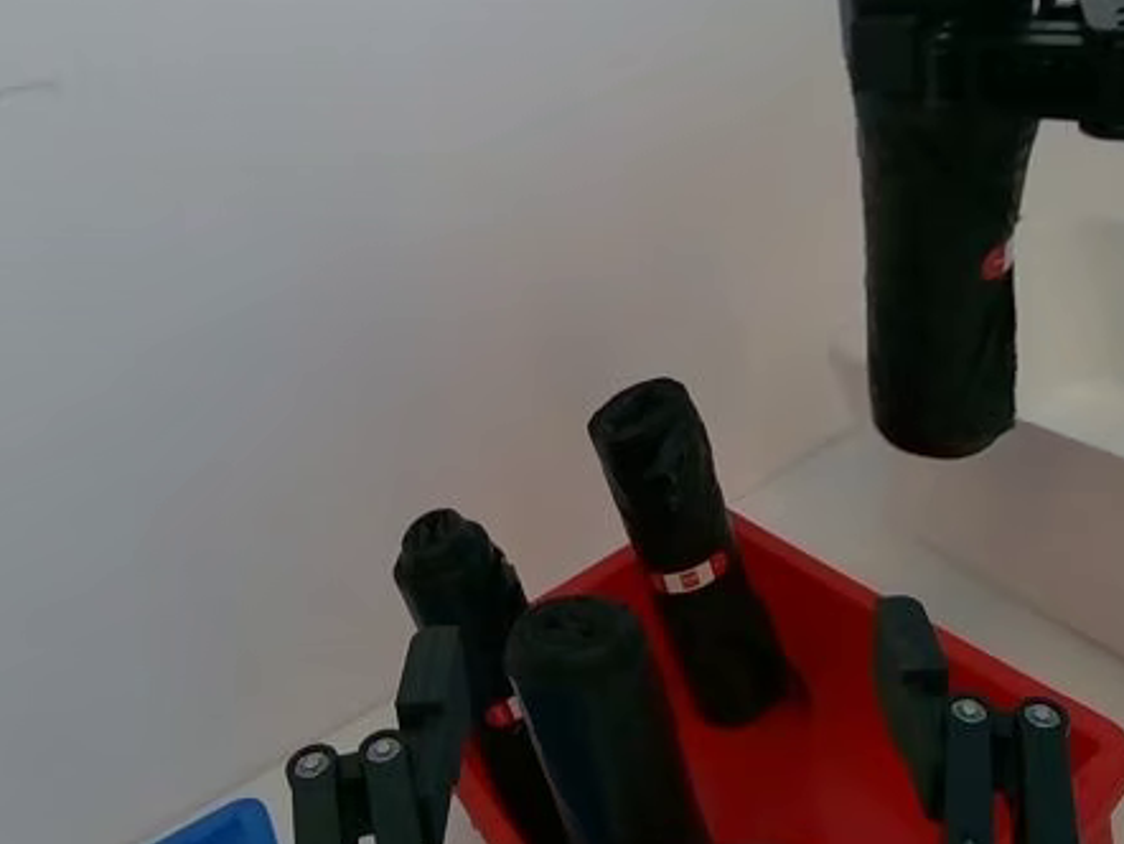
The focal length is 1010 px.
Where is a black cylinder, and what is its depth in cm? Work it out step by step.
Pixel: (581, 662)
Edges: (541, 752), (668, 709)
Span in the image = sqrt((668 - 541)^2 + (752 - 709)^2) = 134 px
True span: about 3.8 cm
Depth = focal length * true span / span in the image = 1010 * 3.8 / 134 = 28.6 cm
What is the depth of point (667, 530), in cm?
40.4
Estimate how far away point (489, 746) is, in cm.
37.8
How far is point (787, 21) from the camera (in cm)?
59.1
